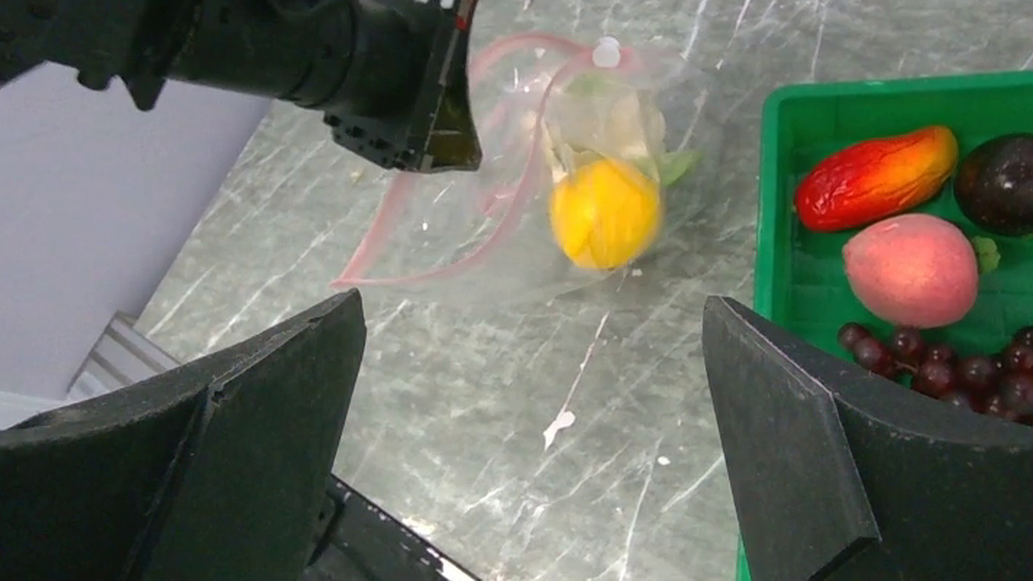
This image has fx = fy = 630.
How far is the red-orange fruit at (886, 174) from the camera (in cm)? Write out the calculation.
True span ≈ 11.1 cm
Endpoints: (794, 208), (957, 149)
Span in pixels = √((957 - 794)² + (208 - 149)²) = 173 px
Distance from the camera = focal length · true span / span in pixels = 630 · 11.1 / 173 = 40.4 cm
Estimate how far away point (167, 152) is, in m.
0.692
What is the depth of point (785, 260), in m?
0.445
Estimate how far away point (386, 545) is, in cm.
48.8
